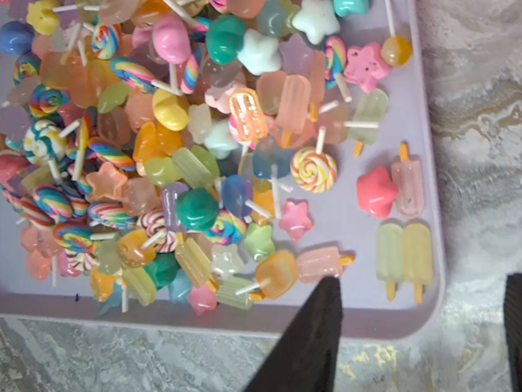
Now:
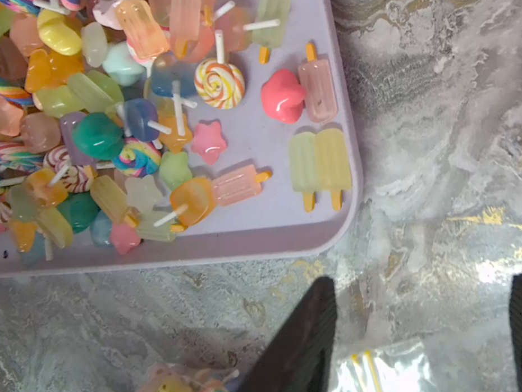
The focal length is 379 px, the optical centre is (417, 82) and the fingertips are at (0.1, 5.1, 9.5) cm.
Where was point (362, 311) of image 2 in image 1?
out of view
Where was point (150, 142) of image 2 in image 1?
[242, 217]
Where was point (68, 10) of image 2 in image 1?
[183, 93]
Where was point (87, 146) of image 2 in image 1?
[188, 219]
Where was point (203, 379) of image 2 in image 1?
out of view
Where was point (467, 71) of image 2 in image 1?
out of view
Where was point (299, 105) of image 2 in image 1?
[391, 201]
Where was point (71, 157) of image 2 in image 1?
[166, 222]
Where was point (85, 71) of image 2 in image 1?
[189, 146]
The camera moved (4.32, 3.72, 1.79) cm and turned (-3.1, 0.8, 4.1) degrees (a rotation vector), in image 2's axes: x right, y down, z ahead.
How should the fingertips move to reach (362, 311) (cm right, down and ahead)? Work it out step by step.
Match in image 1: out of view, so can't triangulate
Depth ≈ 19.0 cm
Right of the camera ≈ -2.7 cm
Down from the camera ≈ 10.7 cm
Offset = (right, down, depth) − fingertips = (-2.7, 10.7, 19.0) − (0.1, 5.1, 9.5) = (-2.8, 5.6, 9.5) cm
Between the fingers? no
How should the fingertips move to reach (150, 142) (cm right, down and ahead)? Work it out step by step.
Match in image 1: (242, 217)
Lens distortion: small
Without the rotation = (242, 217) rotated by (3.1, -0.8, -4.1) degrees = (248, 207)
Parallax in x = 248 − 150 = 98 px
Pixels from centre = 248 − 417 = -169 px
Depth = (focal length × move right − pixels from centre × move ahead) ÷ parallax = (379 × 4.32 − (-169) × 1.79) ÷ 98 = (1637.28 − (-302.51)) ÷ 98 = 1939.79 ÷ 98 = 19.8 cm
Right of the camera ≈ -14.0 cm
Down from the camera ≈ 2.9 cm
Offset = (right, down, depth) − fingertips = (-14.0, 2.9, 19.8) − (0.1, 5.1, 9.5) = (-14.1, -2.2, 10.3) cm
Between the fingers? no
